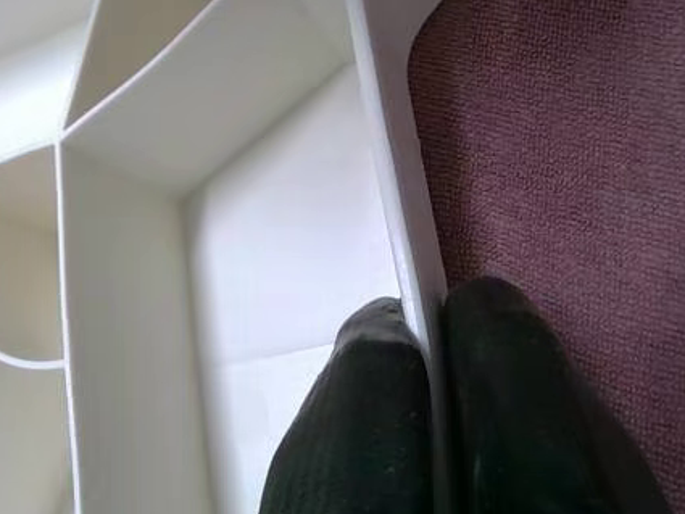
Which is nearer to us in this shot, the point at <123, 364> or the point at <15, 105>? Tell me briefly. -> Should be the point at <123, 364>.
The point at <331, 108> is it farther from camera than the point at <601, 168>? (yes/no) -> yes
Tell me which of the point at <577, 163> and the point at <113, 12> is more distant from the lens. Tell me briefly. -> It's the point at <113, 12>.
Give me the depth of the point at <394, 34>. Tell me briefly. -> That's 11.3 centimeters.
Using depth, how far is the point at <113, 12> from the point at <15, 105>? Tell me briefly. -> Roughly 6.2 centimeters.
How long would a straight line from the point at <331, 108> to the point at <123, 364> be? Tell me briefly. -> I'd say 6.5 centimeters.
